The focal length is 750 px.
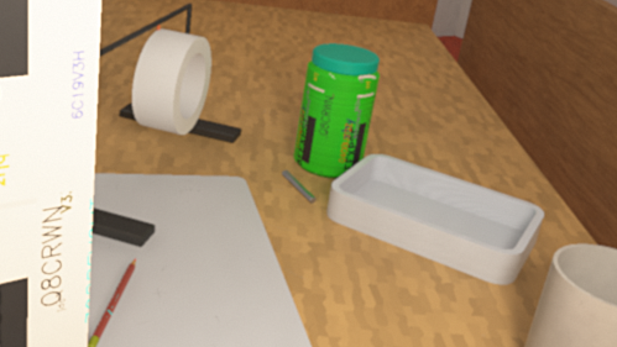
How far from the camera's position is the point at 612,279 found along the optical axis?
0.629 meters

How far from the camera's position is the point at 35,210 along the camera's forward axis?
36.9cm

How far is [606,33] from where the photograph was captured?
1068 mm

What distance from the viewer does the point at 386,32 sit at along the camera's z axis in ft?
5.128

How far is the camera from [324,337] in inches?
24.70

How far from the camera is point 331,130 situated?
0.866 metres
